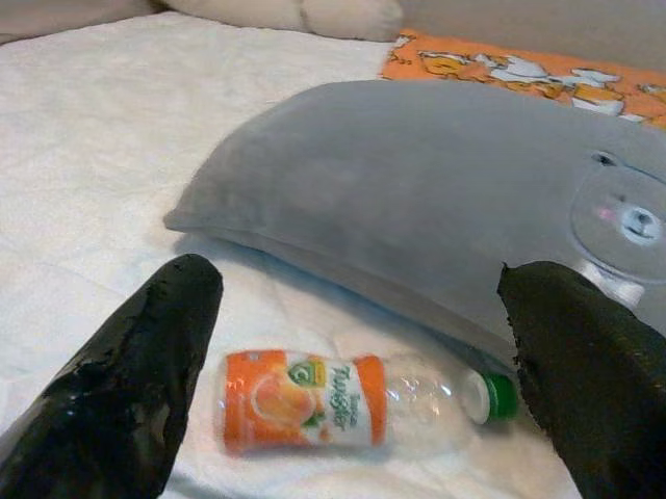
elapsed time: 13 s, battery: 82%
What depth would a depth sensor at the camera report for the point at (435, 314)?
About 28.3 centimeters.
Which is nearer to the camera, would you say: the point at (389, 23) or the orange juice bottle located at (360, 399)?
I'd say the orange juice bottle located at (360, 399).
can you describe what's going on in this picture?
a clear bottle with an orange label and a green cap is lying on its side between two dark gripper fingers. behind it there's a big grey pillow with a bear face on it, all on a white quilted surface. further back you can see an orange patterned cloth and some pale cushiony things.
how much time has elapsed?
13 seconds have elapsed.
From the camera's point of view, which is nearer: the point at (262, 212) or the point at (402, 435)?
It's the point at (402, 435).
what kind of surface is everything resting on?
white bedding
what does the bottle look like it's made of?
it looks like clear plastic.
